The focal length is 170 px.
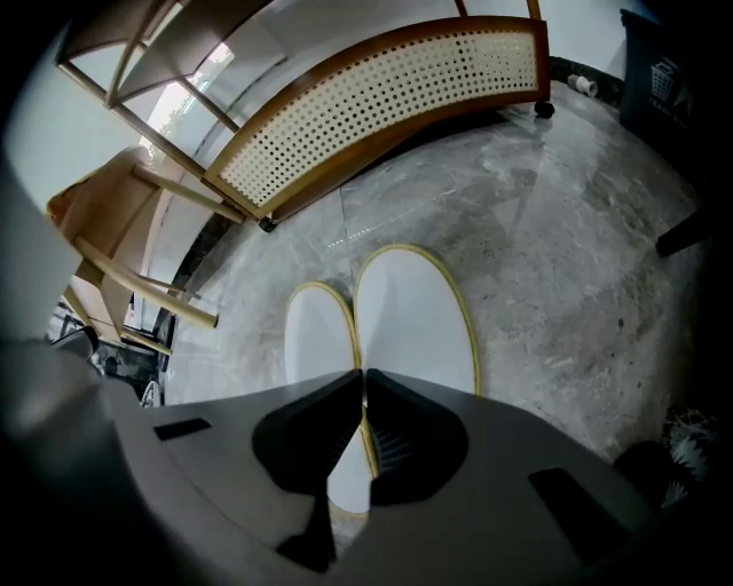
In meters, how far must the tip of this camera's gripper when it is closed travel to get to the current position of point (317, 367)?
0.093

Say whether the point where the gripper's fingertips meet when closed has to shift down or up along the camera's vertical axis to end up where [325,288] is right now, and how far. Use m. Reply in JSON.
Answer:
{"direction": "up", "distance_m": 0.052}

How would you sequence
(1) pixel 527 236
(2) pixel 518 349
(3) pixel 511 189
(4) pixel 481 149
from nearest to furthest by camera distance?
(2) pixel 518 349, (1) pixel 527 236, (3) pixel 511 189, (4) pixel 481 149

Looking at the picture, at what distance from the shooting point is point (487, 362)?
0.124 meters

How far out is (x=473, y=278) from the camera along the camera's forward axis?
153mm

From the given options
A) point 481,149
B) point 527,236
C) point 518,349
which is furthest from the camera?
point 481,149

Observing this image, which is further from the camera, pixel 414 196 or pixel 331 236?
pixel 331 236

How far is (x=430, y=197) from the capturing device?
0.209m

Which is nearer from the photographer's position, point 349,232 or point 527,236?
point 527,236

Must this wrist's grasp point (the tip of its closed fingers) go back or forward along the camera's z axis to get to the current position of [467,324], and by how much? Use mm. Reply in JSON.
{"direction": "forward", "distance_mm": 34}

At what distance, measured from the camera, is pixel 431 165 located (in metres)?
0.231

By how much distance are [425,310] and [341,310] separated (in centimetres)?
8.8

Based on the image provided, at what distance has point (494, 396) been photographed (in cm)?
11.1

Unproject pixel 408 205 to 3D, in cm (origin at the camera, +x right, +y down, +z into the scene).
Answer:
(5.5, -11.3, 22.0)

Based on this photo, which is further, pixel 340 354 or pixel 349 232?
pixel 349 232

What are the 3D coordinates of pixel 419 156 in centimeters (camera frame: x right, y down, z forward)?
(8.8, -22.6, 25.0)

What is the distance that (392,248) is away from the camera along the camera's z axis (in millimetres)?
199

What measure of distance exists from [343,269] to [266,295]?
0.169m

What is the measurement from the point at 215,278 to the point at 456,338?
27.97 inches

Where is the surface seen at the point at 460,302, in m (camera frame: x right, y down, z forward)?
(0.085, 0.013, 0.149)

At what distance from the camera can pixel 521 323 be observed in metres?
0.121

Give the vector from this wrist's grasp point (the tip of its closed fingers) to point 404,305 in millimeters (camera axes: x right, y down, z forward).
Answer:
(42, -37, 56)

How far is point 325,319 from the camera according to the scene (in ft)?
0.620

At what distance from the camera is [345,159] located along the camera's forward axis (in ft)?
0.830

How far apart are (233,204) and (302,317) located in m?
0.295

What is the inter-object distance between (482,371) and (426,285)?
0.092 m

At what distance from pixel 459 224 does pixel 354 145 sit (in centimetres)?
20.9
